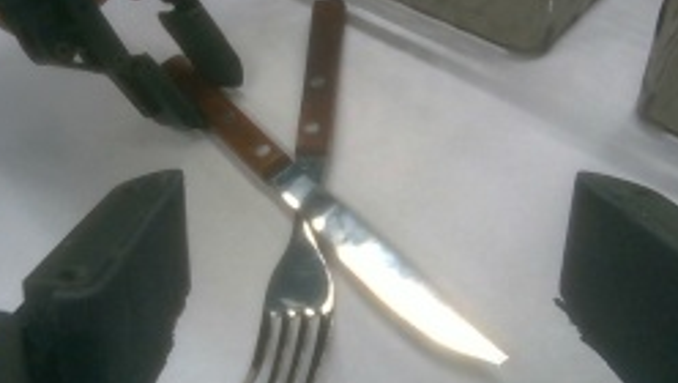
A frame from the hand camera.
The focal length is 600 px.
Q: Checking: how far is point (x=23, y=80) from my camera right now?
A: Point (x=23, y=80) appears at a camera distance of 309mm.
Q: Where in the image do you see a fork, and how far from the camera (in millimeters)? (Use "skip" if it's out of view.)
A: (x=291, y=318), 198mm
